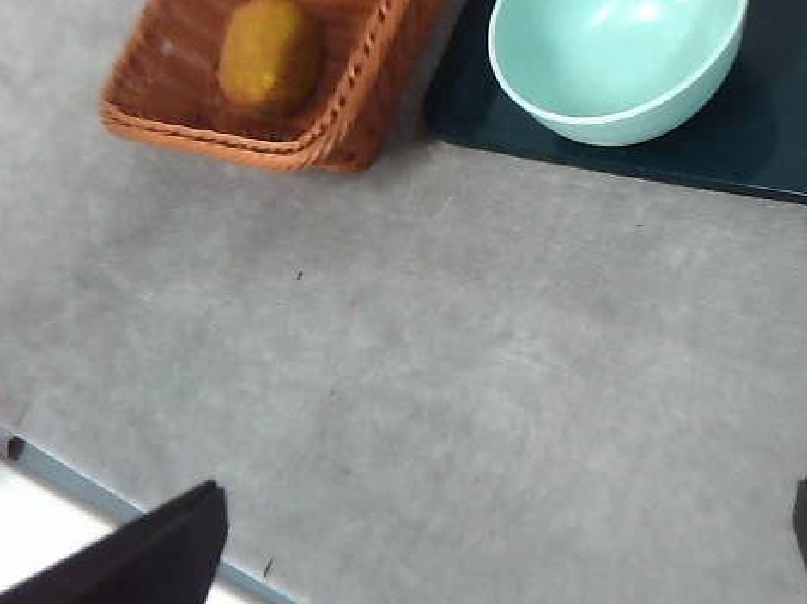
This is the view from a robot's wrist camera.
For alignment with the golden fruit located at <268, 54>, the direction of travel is left.
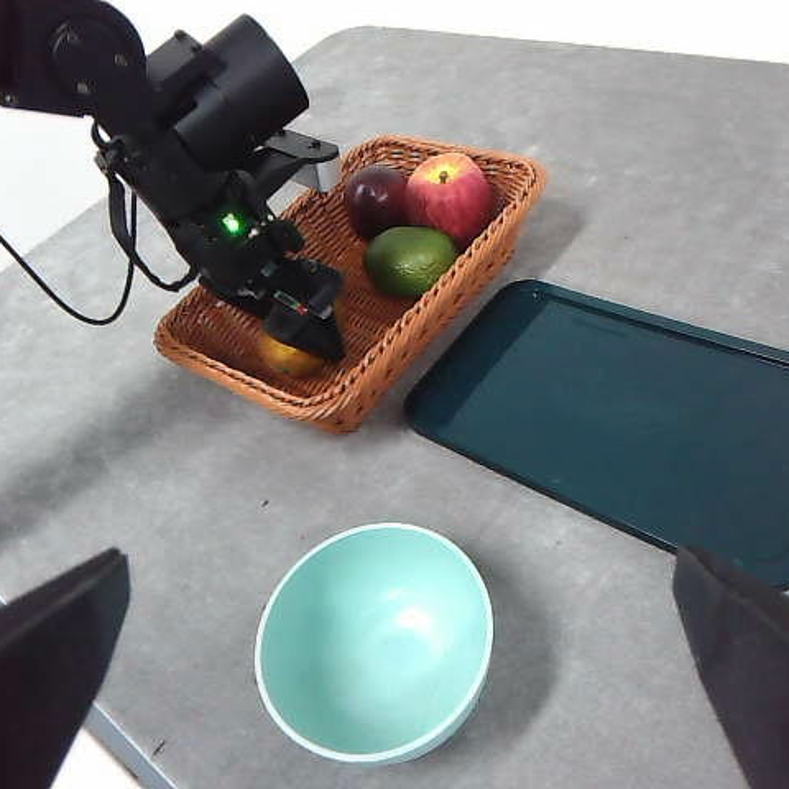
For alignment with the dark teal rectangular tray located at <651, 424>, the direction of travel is right.
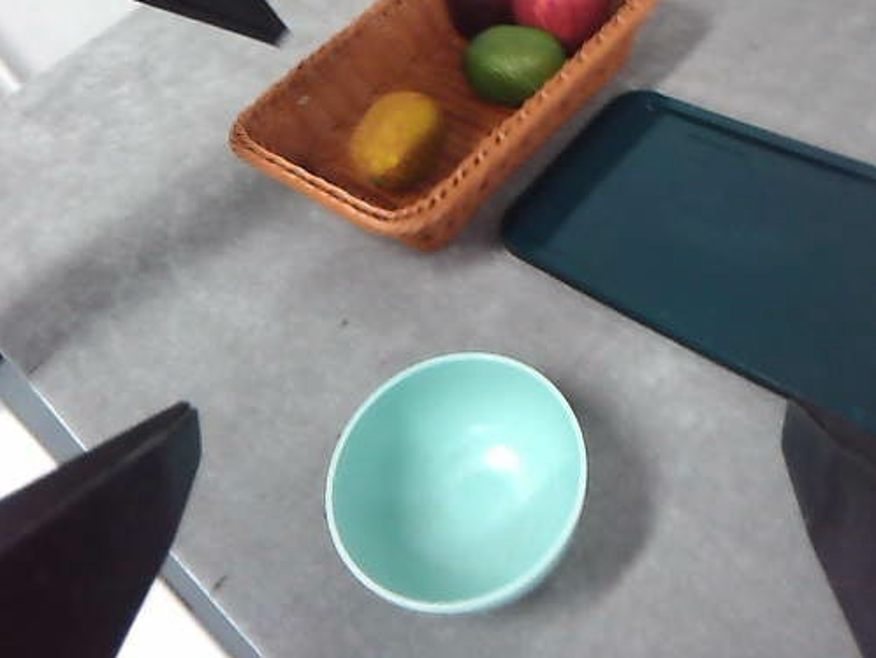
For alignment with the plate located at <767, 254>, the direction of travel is right.
